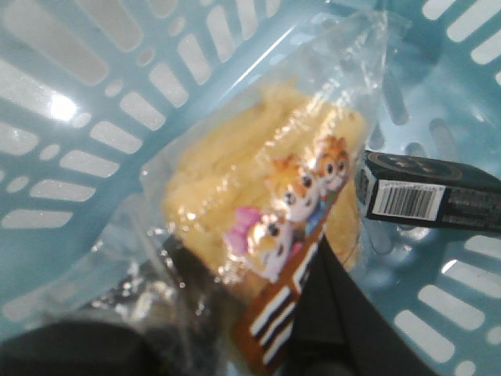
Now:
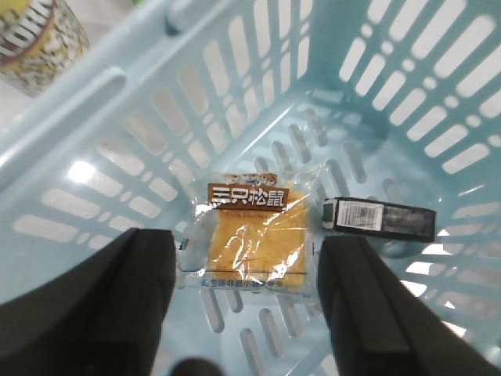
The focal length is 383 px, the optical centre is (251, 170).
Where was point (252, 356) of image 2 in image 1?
hidden
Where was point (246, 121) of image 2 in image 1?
[239, 38]
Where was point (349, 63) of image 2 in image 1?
out of view
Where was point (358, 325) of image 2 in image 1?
on the gripper
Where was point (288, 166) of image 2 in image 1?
hidden
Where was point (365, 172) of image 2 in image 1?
[406, 110]
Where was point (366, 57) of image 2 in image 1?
out of view
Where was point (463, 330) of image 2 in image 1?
out of view
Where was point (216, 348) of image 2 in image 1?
hidden
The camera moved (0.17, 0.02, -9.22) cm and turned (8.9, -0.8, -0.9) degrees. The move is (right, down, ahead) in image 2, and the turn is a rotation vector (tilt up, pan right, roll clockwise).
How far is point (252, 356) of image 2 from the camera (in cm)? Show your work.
Match in image 1: hidden, so can't triangulate
Estimated depth ≈ 30.9 cm
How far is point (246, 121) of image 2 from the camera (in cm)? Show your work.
Match in image 1: (239, 38)
Lens distortion: small
Without the rotation = (239, 38) rotated by (-8.9, 0.8, 0.9) degrees = (246, 102)
Disparity in y = 102 - 121 = -19 px
Pixels from centre = 102 - 170 = -68 px
Depth = (focal length × move down - pixels from centre × move ahead) / disparity = (383 × 0.02 - (-68) × (-9.22)) / (-19) = (7.66 - 626.96) / (-19) = -619.3 / (-19) = 32.6 cm
